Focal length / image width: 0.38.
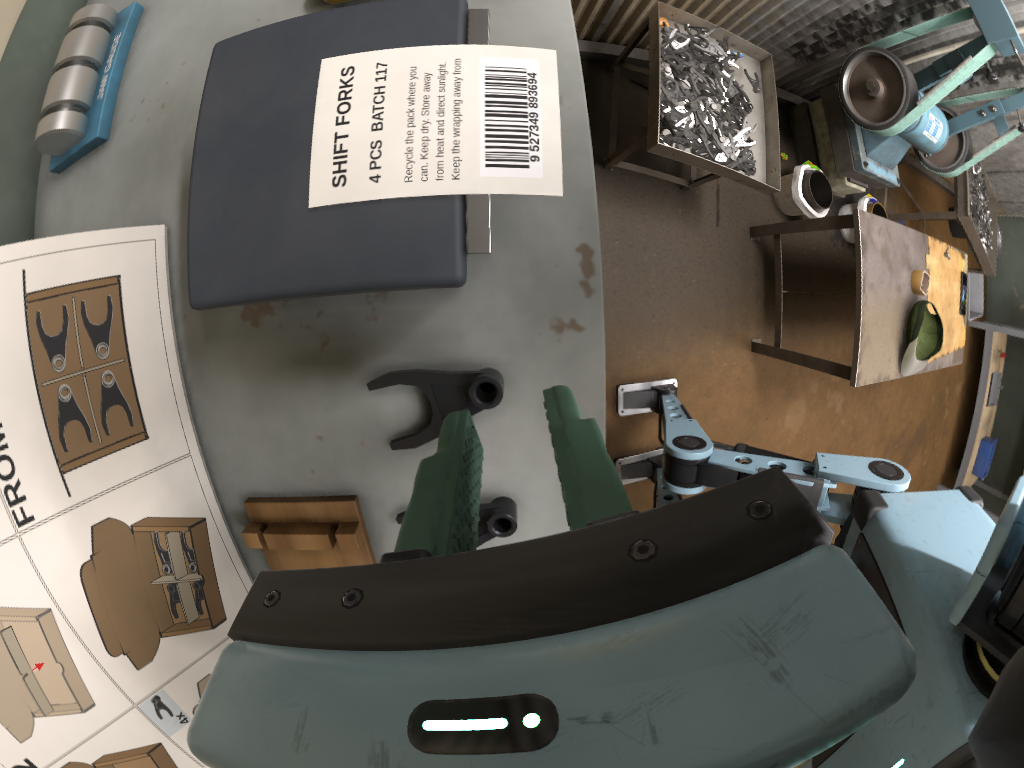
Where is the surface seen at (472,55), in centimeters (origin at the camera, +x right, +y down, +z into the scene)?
(-1.4, -11.4, 10.2)

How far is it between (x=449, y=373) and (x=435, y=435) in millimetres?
35

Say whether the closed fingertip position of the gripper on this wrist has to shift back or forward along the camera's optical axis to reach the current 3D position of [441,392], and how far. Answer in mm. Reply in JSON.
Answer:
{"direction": "forward", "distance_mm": 45}

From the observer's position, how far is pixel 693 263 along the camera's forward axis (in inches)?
40.87

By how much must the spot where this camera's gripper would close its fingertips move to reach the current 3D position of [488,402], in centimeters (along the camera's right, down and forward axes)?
(-1.1, -0.5, 3.9)

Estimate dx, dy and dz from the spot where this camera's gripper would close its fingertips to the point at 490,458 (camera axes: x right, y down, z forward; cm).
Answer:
(-1.2, 2.8, 6.6)

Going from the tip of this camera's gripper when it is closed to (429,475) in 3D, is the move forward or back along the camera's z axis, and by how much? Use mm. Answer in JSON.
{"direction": "back", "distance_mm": 40}

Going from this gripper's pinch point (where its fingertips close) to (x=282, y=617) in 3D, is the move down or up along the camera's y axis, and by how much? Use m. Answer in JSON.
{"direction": "down", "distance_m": 0.030}

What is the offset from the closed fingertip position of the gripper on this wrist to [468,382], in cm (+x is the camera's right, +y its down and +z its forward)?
(-2.2, -1.5, 4.2)

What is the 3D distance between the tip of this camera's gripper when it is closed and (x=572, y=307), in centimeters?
8.2

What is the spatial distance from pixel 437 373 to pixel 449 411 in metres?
0.021

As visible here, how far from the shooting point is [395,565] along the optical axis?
0.065 metres

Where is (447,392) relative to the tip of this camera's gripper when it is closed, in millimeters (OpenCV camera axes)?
(-33, -10, 45)

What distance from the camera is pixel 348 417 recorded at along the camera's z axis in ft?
0.667

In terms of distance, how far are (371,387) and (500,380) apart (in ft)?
0.222

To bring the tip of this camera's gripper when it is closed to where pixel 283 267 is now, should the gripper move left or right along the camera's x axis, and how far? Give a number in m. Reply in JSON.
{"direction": "left", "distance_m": 0.077}

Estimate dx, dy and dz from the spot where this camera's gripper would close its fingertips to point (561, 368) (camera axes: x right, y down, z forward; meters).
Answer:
(0.027, -0.023, 0.059)

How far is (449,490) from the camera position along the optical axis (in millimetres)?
104

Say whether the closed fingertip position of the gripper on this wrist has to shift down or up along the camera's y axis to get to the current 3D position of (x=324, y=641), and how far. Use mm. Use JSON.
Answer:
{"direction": "down", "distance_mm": 29}

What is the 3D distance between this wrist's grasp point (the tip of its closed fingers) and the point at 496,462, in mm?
74
